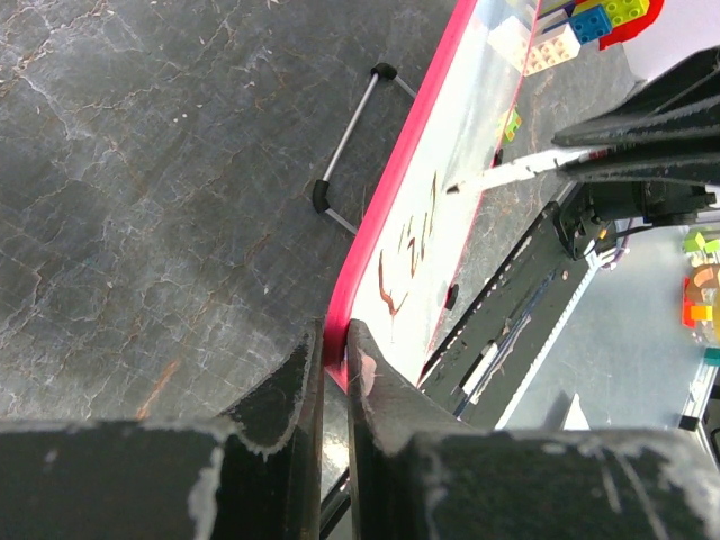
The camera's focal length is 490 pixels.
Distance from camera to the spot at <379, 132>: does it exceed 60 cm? No.
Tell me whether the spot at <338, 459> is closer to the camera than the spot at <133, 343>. No.
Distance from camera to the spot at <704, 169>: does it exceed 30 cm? No.
